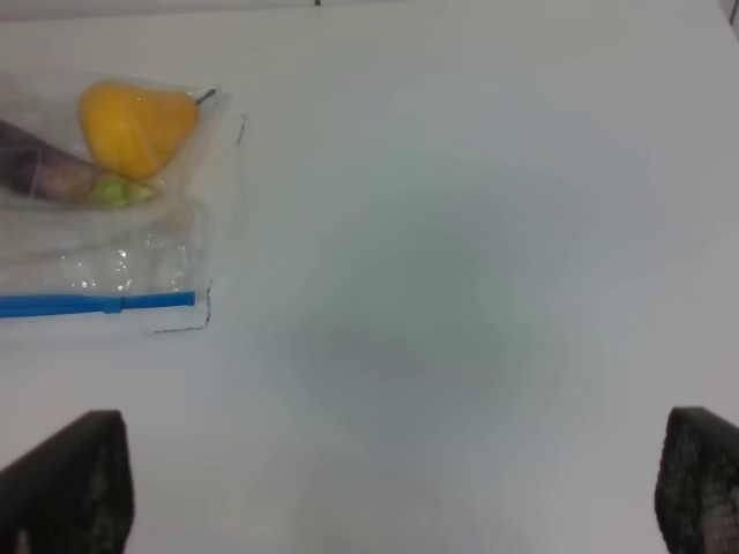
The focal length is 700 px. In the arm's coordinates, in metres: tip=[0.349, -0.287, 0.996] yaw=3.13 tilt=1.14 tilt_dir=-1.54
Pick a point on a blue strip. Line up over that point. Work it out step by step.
Blue strip: pixel (37, 305)
Spot straight below the gripper: below the picture
Gap right in the picture ≈ -0.233 m
Gap up in the picture ≈ 0.247 m
Picture right, in the arm's axes = (cos(yaw), sin(yaw)) = (cos(3.13), sin(3.13)) = (-1.000, 0.012)
Picture up, in the arm's axes = (-sin(yaw), cos(yaw)) = (-0.012, -1.000)
Move = gap right * picture right + gap up * picture up = -0.233 * (-1.000, 0.012) + 0.247 * (-0.012, -1.000) = (0.230, -0.250) m
Target = tip + move = (0.349, -0.287) + (0.230, -0.250) = (0.579, -0.537) m
Length of the move = sqrt(0.230^2 + (-0.250)^2) = 0.340 m
Lined up already (within 0.02 m)? 0.340 >= 0.02, so no
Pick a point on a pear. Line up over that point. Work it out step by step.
Pear: pixel (136, 126)
Spot straight below the gripper: below the picture
Gap right in the picture ≈ -0.173 m
Gap up in the picture ≈ 0.361 m
Picture right, in the arm's axes = (cos(yaw), sin(yaw)) = (cos(3.13), sin(3.13)) = (-1.000, 0.012)
Picture up, in the arm's axes = (-sin(yaw), cos(yaw)) = (-0.012, -1.000)
Move = gap right * picture right + gap up * picture up = -0.173 * (-1.000, 0.012) + 0.361 * (-0.012, -1.000) = (0.169, -0.363) m
Target = tip + move = (0.349, -0.287) + (0.169, -0.363) = (0.518, -0.650) m
Length of the move = sqrt(0.169^2 + (-0.363)^2) = 0.400 m
Lined up already (within 0.02 m)? 0.400 >= 0.02, so no
